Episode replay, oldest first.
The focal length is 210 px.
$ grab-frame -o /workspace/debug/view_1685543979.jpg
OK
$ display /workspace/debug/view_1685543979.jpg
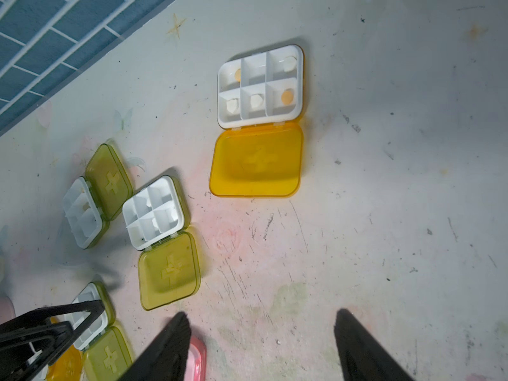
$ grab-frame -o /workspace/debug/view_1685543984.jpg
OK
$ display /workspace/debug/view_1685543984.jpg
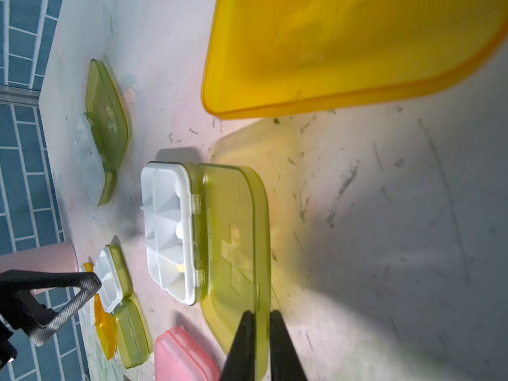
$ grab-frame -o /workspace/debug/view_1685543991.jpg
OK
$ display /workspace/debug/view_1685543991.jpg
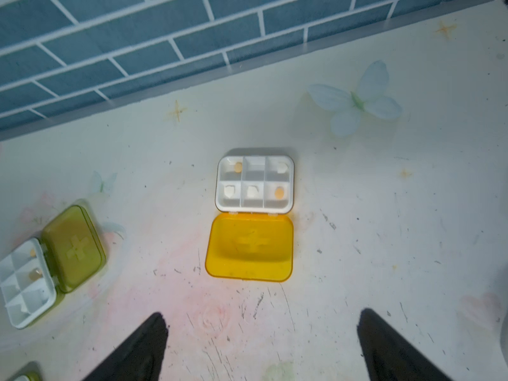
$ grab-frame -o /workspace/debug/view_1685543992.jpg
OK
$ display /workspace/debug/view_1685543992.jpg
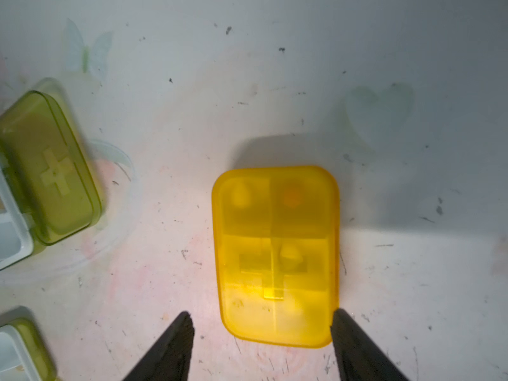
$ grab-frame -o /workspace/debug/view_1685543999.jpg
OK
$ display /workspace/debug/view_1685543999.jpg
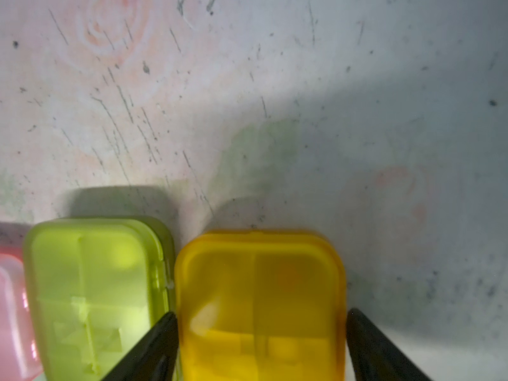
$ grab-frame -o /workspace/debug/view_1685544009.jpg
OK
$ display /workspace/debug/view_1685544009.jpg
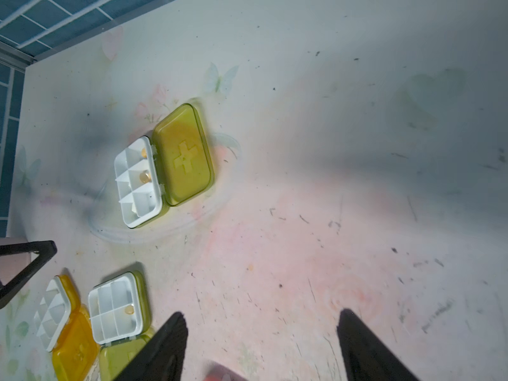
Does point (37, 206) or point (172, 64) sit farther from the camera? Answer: point (37, 206)
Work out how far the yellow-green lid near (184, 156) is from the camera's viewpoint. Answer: ~24.8 cm
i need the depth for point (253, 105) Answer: ~22.4 cm
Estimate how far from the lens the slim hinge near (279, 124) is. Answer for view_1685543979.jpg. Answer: ~21.9 cm
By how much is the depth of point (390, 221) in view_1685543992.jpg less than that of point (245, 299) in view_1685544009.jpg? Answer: 8.2 cm
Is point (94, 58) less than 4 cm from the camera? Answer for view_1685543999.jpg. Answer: no
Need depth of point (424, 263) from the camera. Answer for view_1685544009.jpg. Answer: ~14.9 cm
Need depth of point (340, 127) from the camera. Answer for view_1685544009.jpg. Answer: ~18.4 cm
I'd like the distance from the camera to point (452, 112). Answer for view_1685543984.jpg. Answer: ~6.6 cm
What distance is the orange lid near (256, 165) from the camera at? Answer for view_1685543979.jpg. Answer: ~23.1 cm
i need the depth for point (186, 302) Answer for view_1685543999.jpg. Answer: ~8.8 cm
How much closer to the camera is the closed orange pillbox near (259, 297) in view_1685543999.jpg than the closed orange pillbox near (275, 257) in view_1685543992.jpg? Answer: 3.0 cm
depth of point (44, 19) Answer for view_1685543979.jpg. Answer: ~32.3 cm
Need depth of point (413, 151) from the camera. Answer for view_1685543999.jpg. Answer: ~8.7 cm
